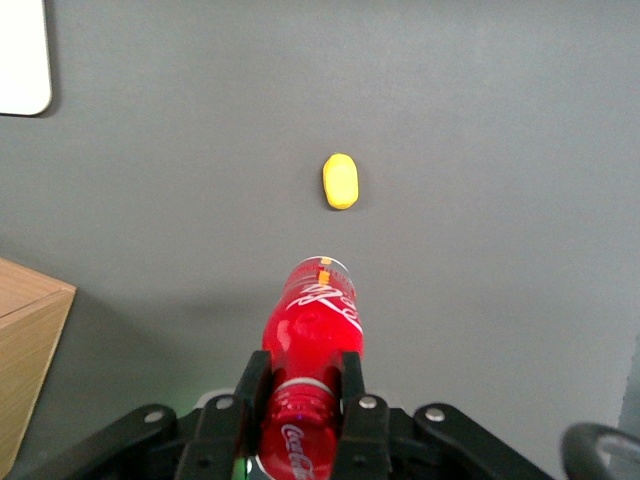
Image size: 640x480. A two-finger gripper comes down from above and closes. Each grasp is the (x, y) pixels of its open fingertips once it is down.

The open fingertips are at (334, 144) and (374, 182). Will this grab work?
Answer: No

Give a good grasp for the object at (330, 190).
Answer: [[316, 184], [361, 177]]

